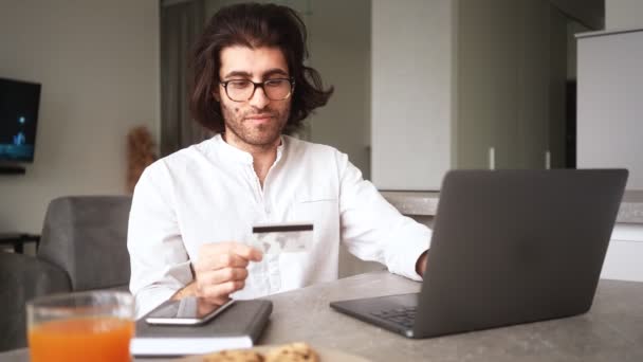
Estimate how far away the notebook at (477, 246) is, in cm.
74.5
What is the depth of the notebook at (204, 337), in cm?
64.1
